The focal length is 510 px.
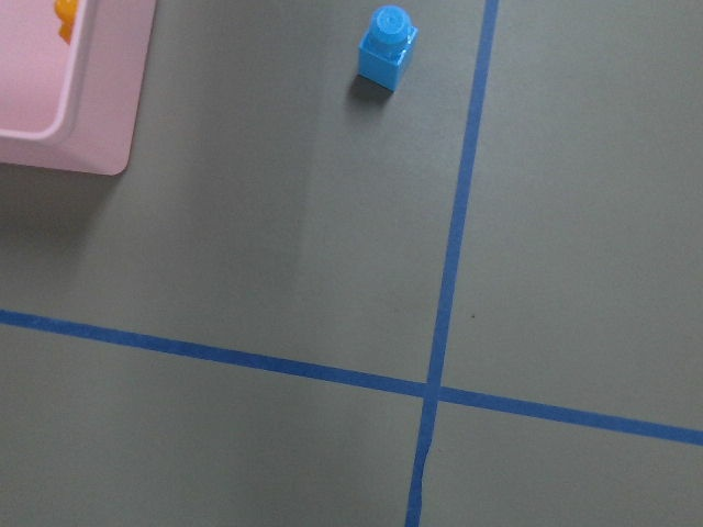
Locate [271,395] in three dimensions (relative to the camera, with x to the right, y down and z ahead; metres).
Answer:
(-0.056, 0.093, 0.352)

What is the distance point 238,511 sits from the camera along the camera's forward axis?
0.344m

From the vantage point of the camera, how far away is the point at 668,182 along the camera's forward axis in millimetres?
371

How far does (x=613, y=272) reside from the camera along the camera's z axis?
1.193 ft

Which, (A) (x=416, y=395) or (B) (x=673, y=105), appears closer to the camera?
(A) (x=416, y=395)

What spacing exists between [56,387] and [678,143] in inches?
18.90

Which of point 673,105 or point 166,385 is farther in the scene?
point 673,105

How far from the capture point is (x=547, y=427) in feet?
1.155

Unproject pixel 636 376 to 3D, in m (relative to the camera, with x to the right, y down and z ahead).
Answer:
(0.201, 0.081, 0.356)

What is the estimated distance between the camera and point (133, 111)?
1.189 ft

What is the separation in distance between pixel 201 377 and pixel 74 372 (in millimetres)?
89

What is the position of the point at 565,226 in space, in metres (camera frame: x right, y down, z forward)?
(0.154, -0.025, 0.367)

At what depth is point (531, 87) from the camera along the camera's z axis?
37.7 centimetres

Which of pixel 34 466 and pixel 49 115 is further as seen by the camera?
pixel 49 115

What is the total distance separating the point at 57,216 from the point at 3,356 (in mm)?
104

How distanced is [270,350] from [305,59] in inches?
8.48

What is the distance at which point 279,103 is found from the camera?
37.4 cm

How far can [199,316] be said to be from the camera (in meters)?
0.357

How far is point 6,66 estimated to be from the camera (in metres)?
0.374

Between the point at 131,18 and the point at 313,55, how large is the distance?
0.415 ft

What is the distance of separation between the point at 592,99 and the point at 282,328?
0.931 ft
